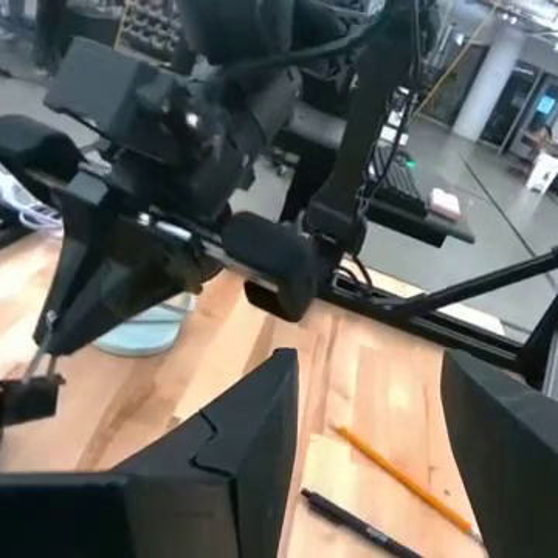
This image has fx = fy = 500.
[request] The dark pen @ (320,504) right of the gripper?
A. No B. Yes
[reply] A
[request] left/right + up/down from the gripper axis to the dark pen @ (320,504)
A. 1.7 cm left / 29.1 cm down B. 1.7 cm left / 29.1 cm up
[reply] A
